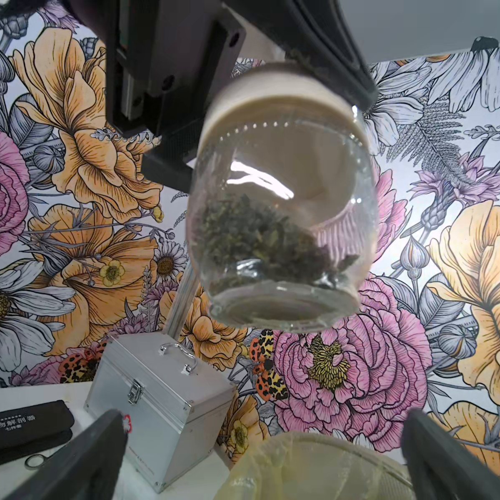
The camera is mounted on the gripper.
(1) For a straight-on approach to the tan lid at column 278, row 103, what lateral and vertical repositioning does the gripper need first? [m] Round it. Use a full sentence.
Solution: To point right at the tan lid at column 278, row 103, I need to shift 0.00m right and 0.09m up.
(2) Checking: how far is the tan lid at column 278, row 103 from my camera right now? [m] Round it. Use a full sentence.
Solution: The camera depth at the tan lid at column 278, row 103 is 0.09m.
